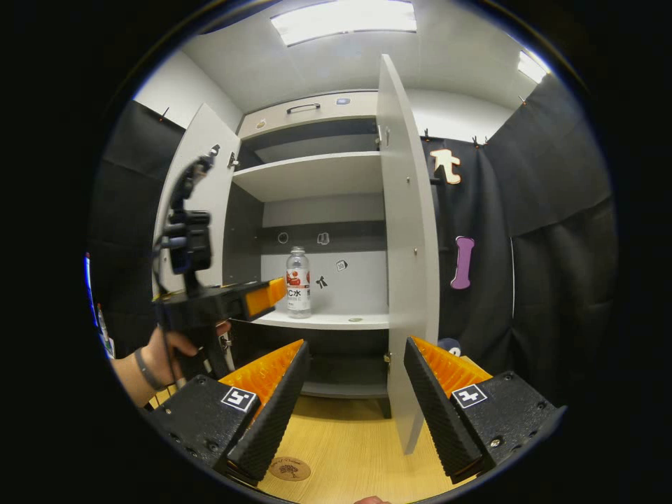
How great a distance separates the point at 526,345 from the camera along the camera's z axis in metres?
0.825

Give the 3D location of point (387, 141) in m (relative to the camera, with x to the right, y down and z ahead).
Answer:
(0.100, -0.256, 0.394)

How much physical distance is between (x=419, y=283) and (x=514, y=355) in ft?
4.545

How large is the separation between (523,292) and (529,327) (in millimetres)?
244

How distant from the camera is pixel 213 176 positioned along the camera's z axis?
609 mm

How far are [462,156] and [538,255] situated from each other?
0.862 metres

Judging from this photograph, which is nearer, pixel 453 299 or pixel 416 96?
pixel 453 299

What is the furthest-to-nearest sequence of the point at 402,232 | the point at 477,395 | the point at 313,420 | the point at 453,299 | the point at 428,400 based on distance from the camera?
the point at 453,299 > the point at 313,420 > the point at 402,232 > the point at 428,400 > the point at 477,395

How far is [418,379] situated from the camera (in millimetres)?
103

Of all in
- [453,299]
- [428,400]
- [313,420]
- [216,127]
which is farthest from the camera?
[453,299]

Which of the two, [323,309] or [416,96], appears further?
[416,96]

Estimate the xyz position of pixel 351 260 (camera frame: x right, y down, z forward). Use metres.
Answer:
(0.060, 0.035, 0.842)

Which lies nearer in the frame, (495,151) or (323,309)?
(323,309)

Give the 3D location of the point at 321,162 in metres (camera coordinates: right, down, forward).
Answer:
(-0.045, -0.293, 0.592)

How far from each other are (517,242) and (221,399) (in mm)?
1457

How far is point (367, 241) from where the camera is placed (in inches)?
32.93

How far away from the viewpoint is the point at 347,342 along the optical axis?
2.637 feet

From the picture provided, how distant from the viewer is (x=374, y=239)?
830mm

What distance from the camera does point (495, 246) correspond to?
3.468 feet

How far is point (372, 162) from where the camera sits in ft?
1.901

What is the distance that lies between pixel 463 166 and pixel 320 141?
98.5cm

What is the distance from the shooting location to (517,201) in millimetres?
955

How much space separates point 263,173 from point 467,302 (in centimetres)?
120.4
